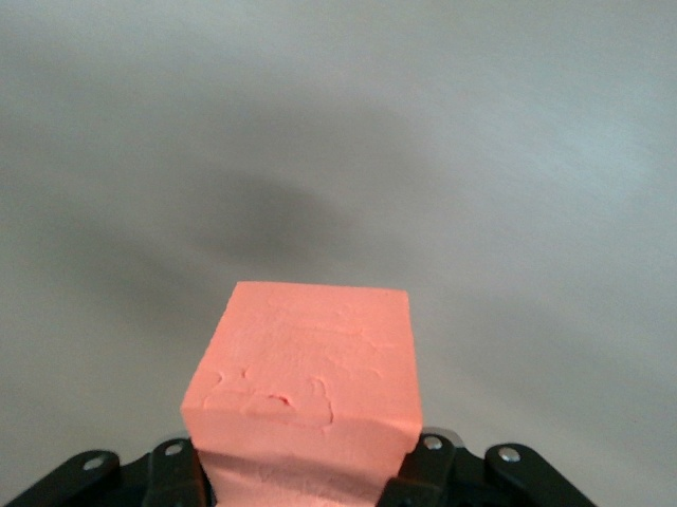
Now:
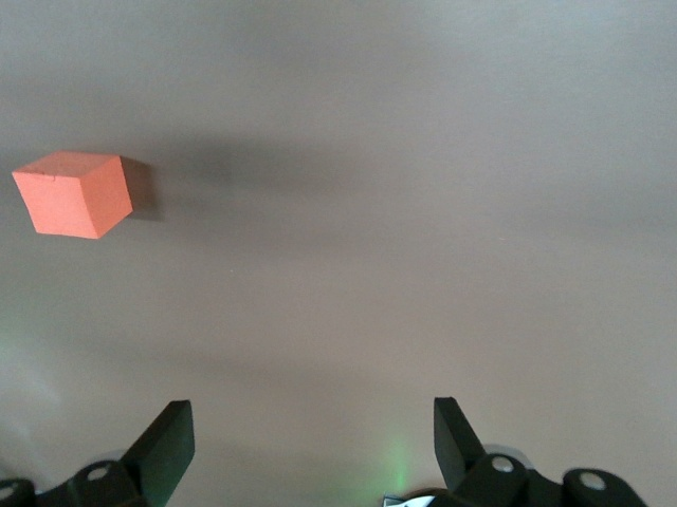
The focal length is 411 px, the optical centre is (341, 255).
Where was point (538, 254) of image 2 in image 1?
[592, 411]
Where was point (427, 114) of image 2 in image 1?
[535, 216]
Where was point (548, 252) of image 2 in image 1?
[603, 413]
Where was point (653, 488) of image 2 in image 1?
out of view
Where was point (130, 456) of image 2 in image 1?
on the gripper
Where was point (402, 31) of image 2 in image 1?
[545, 121]
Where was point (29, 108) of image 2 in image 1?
[90, 44]
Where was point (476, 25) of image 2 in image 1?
[623, 145]
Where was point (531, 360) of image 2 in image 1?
out of view
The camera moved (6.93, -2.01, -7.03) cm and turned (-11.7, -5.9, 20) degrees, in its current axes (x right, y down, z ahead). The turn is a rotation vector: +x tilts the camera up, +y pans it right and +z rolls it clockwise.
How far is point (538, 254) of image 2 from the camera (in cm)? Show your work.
Same point in image 1: (592, 411)
Lens distortion: small
Without the rotation = (592, 411) rotated by (11.7, 5.9, -20) degrees = (670, 226)
Disparity in x = 670 - 538 = 132 px
Pixels from centre = 670 - 341 = 329 px
Depth = (focal length · move right - pixels from centre · move ahead) / disparity = (411 · 6.93 - 329 · (-7.03)) / 132 = (2848.23 - (-2312.87)) / 132 = 5161.1 / 132 = 39.1 cm
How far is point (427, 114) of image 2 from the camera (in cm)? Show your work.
Same point in image 1: (535, 216)
Lens distortion: small
Without the rotation = (535, 216) rotated by (11.7, 5.9, -20) degrees = (559, 44)
Disparity in x = 559 - 427 = 132 px
Pixels from centre = 559 - 341 = 218 px
Depth = (focal length · move right - pixels from centre · move ahead) / disparity = (411 · 6.93 - 218 · (-7.03)) / 132 = (2848.23 - (-1532.54)) / 132 = 4380.77 / 132 = 33.2 cm
